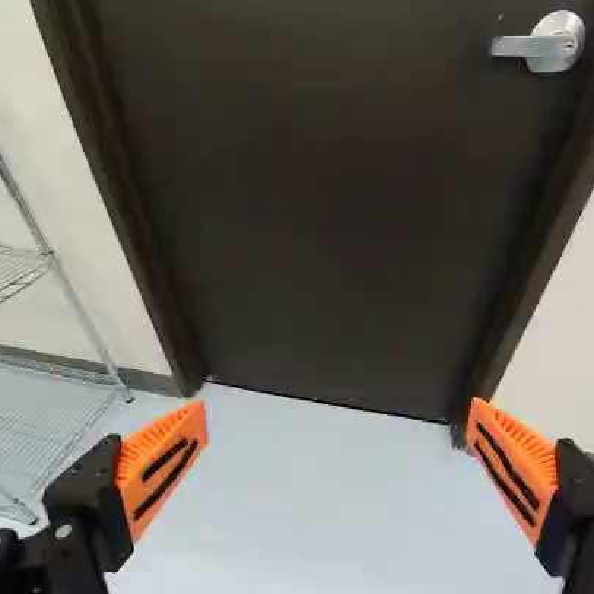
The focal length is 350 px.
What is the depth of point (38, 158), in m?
0.834
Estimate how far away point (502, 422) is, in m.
0.153
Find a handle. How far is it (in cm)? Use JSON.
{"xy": [549, 41], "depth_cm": 53.0}
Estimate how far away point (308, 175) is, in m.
0.761
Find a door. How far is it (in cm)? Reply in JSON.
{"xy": [317, 184], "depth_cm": 77.0}
